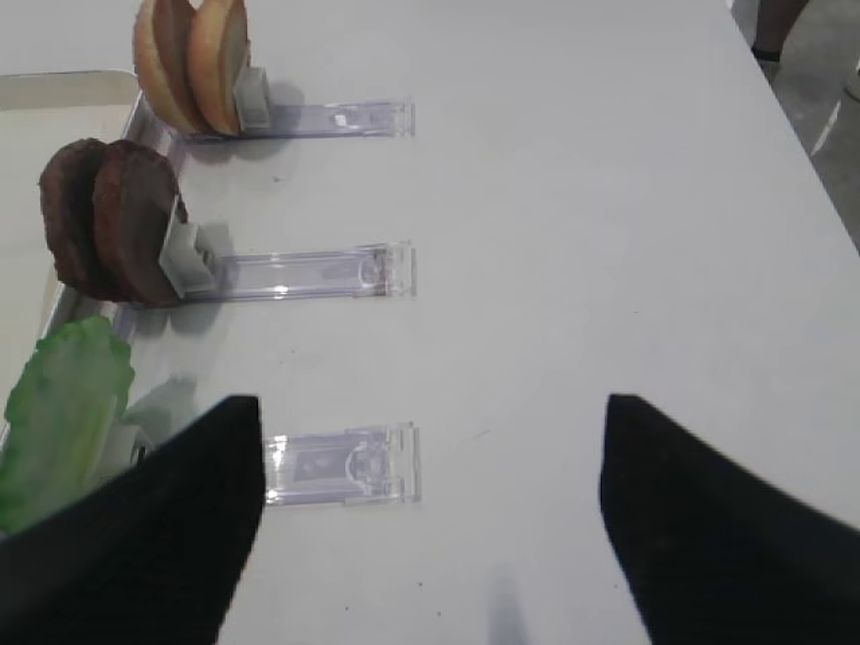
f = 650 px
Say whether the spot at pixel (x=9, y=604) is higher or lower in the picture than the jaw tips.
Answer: The spot at pixel (x=9, y=604) is lower in the picture.
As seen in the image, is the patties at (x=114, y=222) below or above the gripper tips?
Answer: The patties at (x=114, y=222) appears above the gripper tips in the image.
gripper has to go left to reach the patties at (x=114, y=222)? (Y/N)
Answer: Y
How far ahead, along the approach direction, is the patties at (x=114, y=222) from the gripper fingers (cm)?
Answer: That'd be 20.9 cm.
